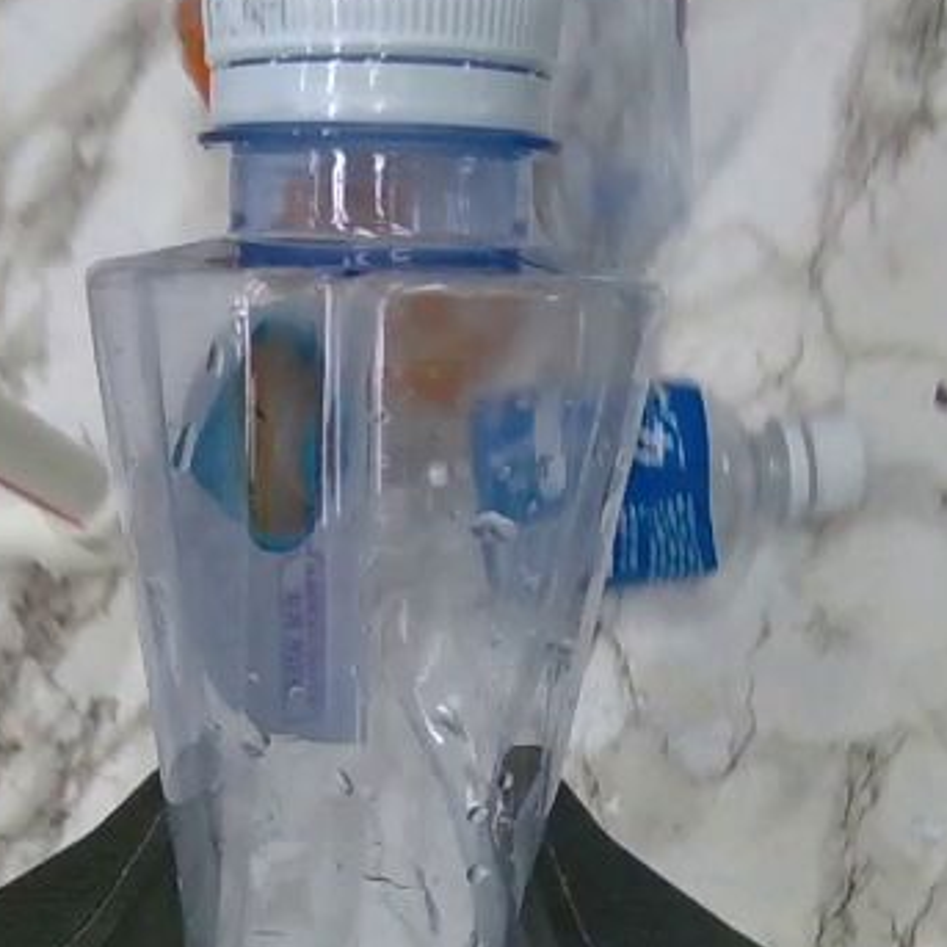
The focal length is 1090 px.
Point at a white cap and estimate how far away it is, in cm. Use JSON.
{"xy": [443, 42], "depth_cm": 8.6}
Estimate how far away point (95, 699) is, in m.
0.401
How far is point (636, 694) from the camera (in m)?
0.355
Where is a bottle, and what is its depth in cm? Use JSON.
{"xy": [368, 619], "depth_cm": 9.3}
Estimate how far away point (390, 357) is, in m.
0.084
